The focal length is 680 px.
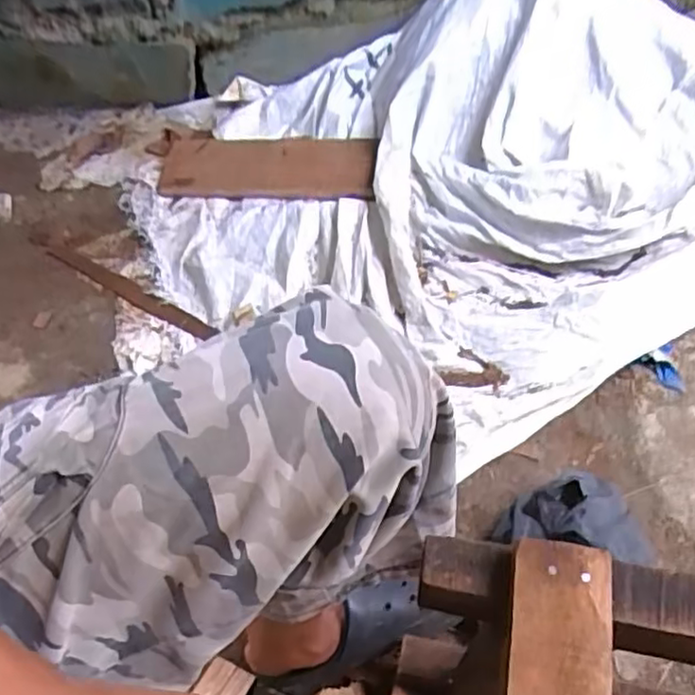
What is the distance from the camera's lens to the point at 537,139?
1.134 metres

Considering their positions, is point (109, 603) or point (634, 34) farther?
point (634, 34)

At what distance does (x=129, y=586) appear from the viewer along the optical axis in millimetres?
352

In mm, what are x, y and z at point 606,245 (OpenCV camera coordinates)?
(348, -126, 986)

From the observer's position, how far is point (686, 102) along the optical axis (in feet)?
3.673

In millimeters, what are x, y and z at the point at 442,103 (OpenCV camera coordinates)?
(140, -360, 1145)

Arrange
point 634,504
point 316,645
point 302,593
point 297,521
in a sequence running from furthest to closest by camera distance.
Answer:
1. point 634,504
2. point 316,645
3. point 302,593
4. point 297,521

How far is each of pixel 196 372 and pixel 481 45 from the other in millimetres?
973

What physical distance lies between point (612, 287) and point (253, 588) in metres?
0.736

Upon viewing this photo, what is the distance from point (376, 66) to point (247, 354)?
1038 mm

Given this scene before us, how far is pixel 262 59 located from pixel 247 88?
0.053 m

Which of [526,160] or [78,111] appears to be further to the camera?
[78,111]

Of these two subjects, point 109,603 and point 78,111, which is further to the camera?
point 78,111

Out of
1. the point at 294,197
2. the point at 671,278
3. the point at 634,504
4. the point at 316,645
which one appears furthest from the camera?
the point at 294,197

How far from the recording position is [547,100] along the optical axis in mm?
1148

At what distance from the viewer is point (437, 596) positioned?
1.476 ft

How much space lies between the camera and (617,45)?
1.155m

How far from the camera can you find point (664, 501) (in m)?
0.827

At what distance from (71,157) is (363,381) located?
1.117m

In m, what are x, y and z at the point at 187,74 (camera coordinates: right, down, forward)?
(-0.283, -0.458, 1.269)

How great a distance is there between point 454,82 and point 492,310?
38.5 cm

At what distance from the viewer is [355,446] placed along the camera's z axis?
32.9 centimetres

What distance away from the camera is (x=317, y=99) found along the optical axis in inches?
50.35
